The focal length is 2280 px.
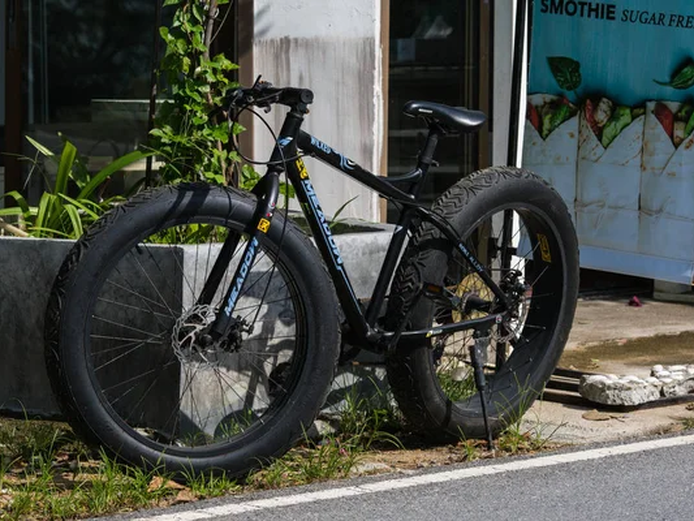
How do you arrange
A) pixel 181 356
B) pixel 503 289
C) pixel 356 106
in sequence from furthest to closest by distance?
pixel 356 106 > pixel 503 289 > pixel 181 356

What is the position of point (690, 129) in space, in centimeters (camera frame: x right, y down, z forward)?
(180, -69, 1197)

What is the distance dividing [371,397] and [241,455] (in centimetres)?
162

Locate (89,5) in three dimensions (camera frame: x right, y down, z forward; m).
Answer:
(-1.43, -1.41, 12.63)

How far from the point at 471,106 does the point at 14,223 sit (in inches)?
184

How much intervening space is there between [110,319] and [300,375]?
91 cm

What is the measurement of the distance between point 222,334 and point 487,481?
1189 millimetres

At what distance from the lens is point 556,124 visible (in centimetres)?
1212

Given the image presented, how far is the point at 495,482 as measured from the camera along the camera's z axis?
8.38m

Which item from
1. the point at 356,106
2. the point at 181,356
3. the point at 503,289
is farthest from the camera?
the point at 356,106

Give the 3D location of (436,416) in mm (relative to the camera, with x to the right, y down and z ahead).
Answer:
(354, 612, 8973)

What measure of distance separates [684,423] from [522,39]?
1.94m

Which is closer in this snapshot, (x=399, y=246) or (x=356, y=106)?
(x=399, y=246)

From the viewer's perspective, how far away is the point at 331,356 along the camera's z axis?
8.41 m

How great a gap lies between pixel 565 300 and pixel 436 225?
1182mm

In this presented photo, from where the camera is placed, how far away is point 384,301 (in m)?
9.06

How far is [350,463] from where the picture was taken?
8503mm

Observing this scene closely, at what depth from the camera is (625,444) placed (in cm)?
932

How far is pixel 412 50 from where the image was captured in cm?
1400

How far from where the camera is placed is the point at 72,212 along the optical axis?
9.67 m

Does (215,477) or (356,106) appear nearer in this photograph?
(215,477)

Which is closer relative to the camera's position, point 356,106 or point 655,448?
point 655,448

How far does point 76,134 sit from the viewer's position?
499 inches
